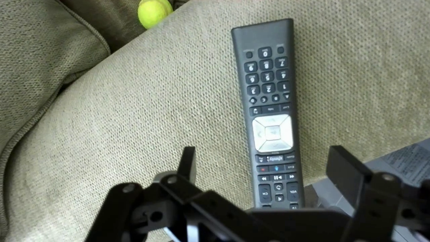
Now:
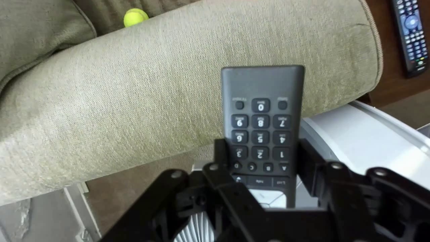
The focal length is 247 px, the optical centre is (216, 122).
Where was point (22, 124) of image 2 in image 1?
[44, 213]
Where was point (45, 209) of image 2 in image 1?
hidden
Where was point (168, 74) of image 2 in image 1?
[239, 107]
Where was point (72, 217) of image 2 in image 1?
hidden
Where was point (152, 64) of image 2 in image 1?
[207, 94]
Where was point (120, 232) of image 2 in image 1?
on the gripper
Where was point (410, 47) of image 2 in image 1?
out of view
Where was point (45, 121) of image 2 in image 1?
[71, 205]
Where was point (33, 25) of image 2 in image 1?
[17, 64]
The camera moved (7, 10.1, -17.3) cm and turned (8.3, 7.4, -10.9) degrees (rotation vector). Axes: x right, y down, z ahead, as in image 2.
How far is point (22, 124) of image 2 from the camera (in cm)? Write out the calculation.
Same point in image 1: (44, 213)
Lens distortion: small
Without the rotation = (44, 213) rotated by (-8.3, -7.4, 10.9) degrees = (-43, 225)
Parallax in y = 225 − 124 = 101 px
Pixels from centre = 225 − 122 = 103 px
Depth = (focal length × move down − pixels from centre × move ahead) ÷ parallax = (247 × 10.1 − 103 × (-17.3)) ÷ 101 = (2494.7 − (-1781.9)) ÷ 101 = 4276.6 ÷ 101 = 42.3 cm
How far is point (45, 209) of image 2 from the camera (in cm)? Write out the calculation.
Same point in image 1: hidden, so can't triangulate
Estimated depth ≈ 95.4 cm
